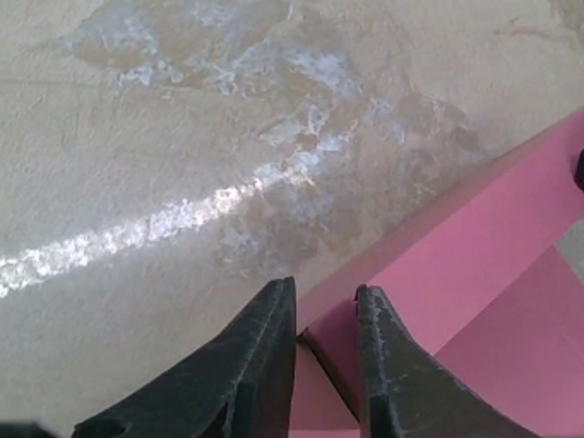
Q: So is the surface at (185, 301) further from the camera than 0.1 m, would you say?
A: Yep
Q: From the camera, how far is the surface at (105, 159)? [m]
A: About 0.218 m
Q: Where along the depth axis is the surface at (103, 23), counting from the camera? [m]
A: About 0.228 m
Q: The surface at (173, 303) is how far from the camera? [m]
A: About 0.216 m
Q: What's the depth of the surface at (71, 178) in this frame? [m]
A: About 0.213 m
Q: Determine whether the surface at (226, 129) is positioned at a distance of less than 0.1 m from the camera.
A: Nope
Q: what depth is the surface at (362, 64) at
[m]
A: About 0.264 m
